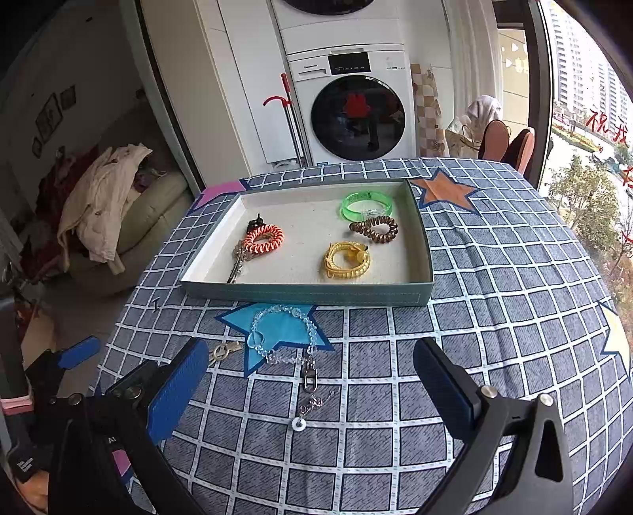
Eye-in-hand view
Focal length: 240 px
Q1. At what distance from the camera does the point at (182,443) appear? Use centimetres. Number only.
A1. 16.5

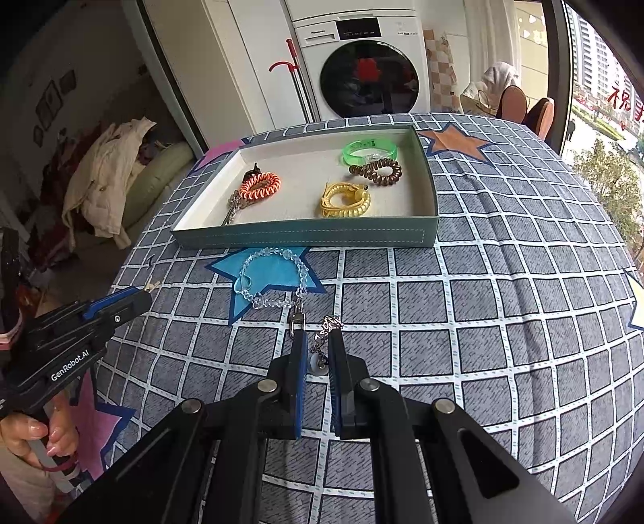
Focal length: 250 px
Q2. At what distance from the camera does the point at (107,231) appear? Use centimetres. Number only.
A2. 81.5

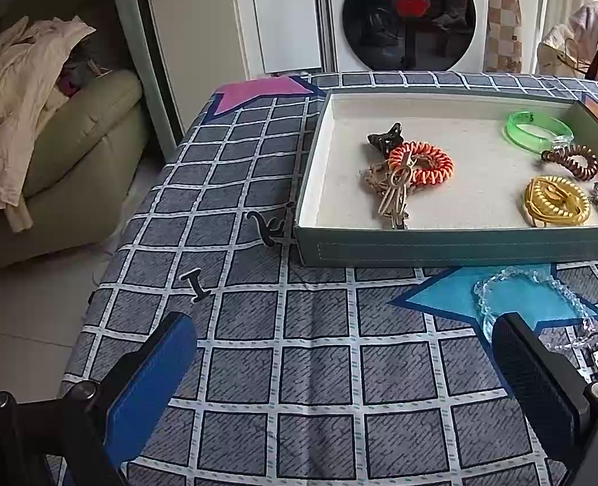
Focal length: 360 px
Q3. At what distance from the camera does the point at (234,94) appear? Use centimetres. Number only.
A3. 46.3

